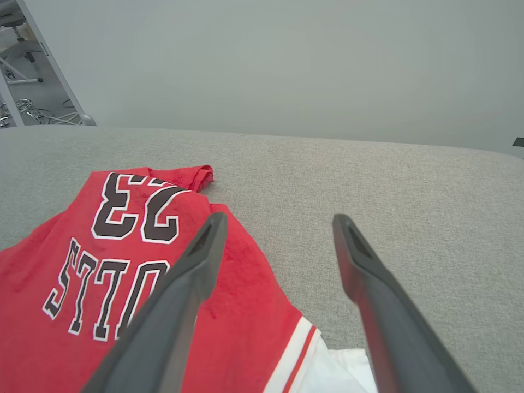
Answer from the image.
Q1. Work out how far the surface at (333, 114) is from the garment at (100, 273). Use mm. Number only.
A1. 536

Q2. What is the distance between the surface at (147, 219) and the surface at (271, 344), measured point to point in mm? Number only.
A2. 154

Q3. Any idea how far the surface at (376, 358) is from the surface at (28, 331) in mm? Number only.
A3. 284

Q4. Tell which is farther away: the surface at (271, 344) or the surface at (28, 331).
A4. surface at (28, 331)

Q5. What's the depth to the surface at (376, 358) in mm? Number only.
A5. 65

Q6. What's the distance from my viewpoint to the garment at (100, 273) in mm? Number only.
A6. 225

